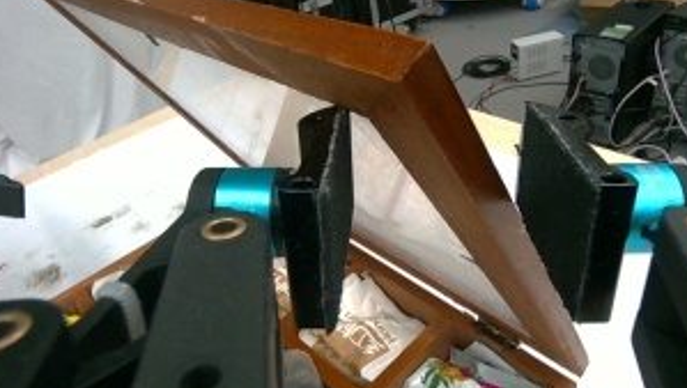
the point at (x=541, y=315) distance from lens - 164 mm
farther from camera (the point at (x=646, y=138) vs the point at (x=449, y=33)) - the point at (x=449, y=33)
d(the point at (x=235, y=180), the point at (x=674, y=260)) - 71 mm
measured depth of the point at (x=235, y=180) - 91 mm
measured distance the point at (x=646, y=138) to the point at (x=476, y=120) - 1329 mm
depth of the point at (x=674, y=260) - 66 mm
